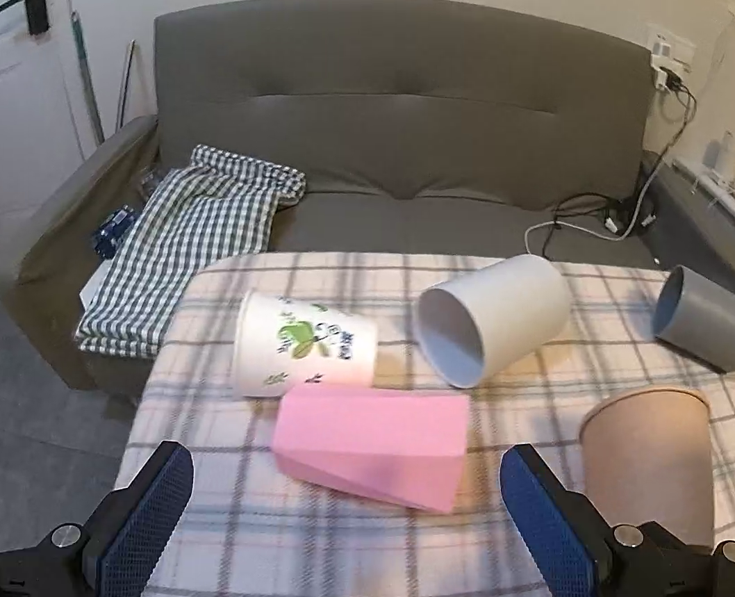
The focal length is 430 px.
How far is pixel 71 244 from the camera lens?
2.099 feet

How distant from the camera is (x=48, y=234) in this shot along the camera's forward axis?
0.579m

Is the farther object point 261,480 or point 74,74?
point 74,74

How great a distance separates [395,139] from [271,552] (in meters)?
0.836

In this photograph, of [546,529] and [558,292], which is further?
[558,292]

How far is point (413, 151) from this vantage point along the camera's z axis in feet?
2.902

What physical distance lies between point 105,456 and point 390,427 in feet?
2.779

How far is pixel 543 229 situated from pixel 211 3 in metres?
0.912

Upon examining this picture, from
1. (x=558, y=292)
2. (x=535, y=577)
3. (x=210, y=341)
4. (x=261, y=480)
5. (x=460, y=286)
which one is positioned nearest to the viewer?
(x=535, y=577)

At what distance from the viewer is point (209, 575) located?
18.0cm

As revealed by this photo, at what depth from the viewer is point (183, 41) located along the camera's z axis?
763mm

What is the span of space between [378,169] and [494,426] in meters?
0.740

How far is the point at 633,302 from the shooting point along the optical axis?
1.226ft

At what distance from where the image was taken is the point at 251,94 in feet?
2.718

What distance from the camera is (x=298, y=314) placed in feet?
0.809

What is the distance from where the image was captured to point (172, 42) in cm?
76.3

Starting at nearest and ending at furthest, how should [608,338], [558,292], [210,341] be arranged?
[558,292] → [210,341] → [608,338]

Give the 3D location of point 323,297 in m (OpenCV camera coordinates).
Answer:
(-0.037, -0.001, 0.356)

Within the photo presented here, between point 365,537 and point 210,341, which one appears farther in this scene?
point 210,341

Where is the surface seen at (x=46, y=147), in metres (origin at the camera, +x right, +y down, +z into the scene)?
(-0.982, -0.495, 0.994)

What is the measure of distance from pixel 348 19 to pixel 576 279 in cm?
69.9

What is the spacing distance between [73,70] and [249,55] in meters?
0.575

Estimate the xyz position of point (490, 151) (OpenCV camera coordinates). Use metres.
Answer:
(0.271, -0.323, 0.874)
